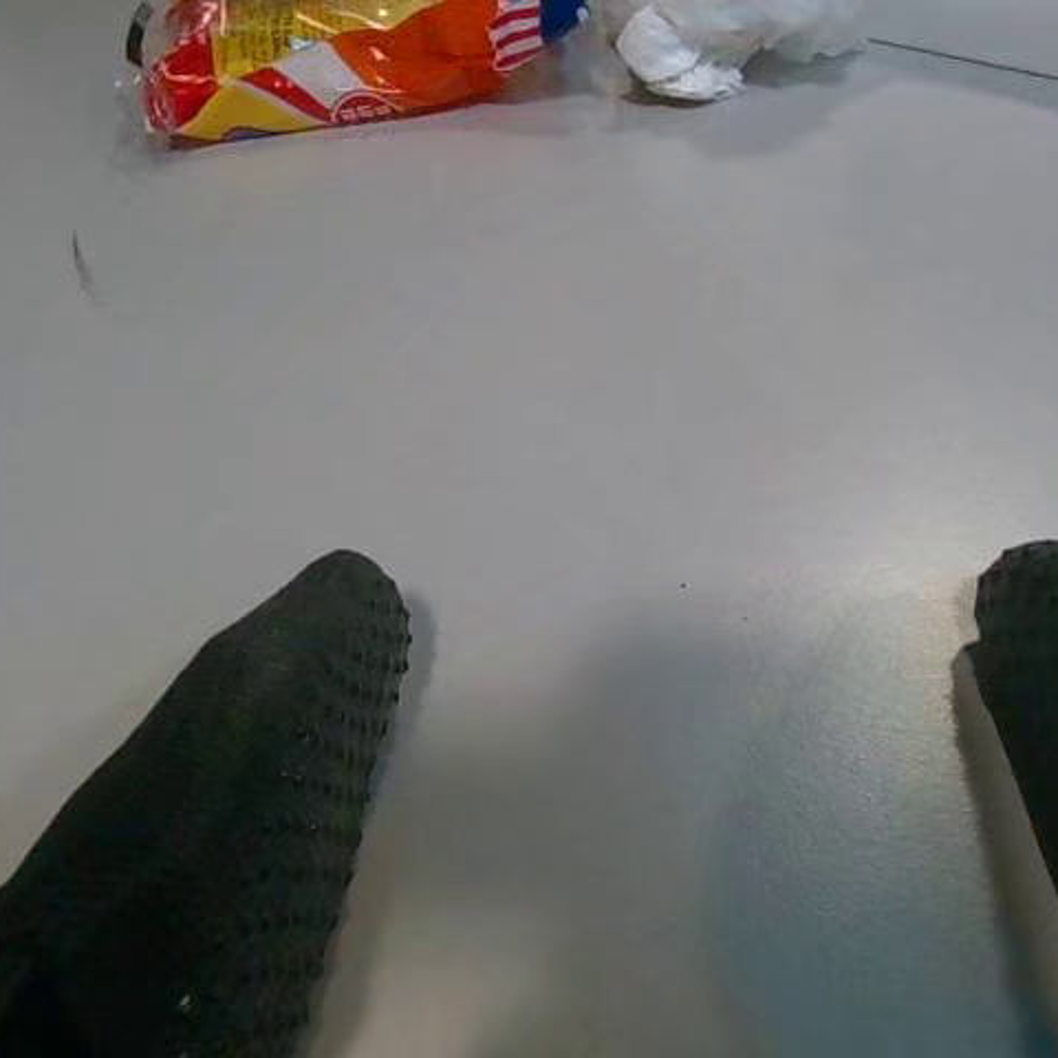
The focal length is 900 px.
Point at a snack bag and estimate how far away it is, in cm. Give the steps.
Pixel: (320, 58)
Edges: (137, 72), (514, 72)
Size in the image = 514 - 137 = 377 px
Actual size ≈ 9.4 cm
Distance from the camera = focal length · actual size / size in the image = 900 · 9.4 / 377 = 22.4 cm
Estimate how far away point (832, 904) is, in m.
0.088
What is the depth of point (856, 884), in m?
0.089
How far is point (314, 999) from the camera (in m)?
0.083
